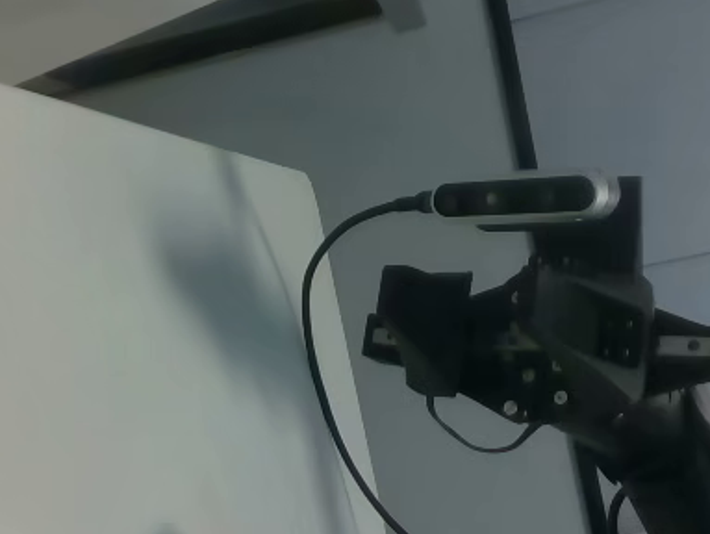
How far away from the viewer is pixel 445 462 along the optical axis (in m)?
1.309

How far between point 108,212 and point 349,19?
936 mm

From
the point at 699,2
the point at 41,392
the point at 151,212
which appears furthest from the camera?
the point at 699,2

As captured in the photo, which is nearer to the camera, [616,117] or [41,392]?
[41,392]

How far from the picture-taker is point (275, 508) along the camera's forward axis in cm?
54.3

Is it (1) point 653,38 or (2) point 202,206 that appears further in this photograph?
(1) point 653,38

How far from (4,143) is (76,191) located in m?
0.051

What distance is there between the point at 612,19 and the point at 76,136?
94.3cm

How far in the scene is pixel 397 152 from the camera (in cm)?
131.5

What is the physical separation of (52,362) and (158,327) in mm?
102

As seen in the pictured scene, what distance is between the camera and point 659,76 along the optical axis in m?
1.237

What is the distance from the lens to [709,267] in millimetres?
1237

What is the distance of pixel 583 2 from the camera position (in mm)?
1240

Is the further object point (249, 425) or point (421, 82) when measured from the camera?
point (421, 82)

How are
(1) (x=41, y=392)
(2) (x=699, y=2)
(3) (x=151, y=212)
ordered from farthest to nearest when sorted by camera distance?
(2) (x=699, y=2) → (3) (x=151, y=212) → (1) (x=41, y=392)

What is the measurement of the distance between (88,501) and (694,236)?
3.304 ft

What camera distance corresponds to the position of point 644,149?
48.90 inches

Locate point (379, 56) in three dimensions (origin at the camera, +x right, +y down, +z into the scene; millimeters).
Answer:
(27, -242, 1313)

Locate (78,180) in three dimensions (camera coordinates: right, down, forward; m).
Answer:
(-0.097, -0.030, 0.395)

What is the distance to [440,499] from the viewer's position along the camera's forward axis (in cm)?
131.3

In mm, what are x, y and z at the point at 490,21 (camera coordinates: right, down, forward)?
(149, -271, 1271)

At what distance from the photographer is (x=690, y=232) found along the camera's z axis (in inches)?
48.75

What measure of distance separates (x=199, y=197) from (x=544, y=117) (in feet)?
2.553
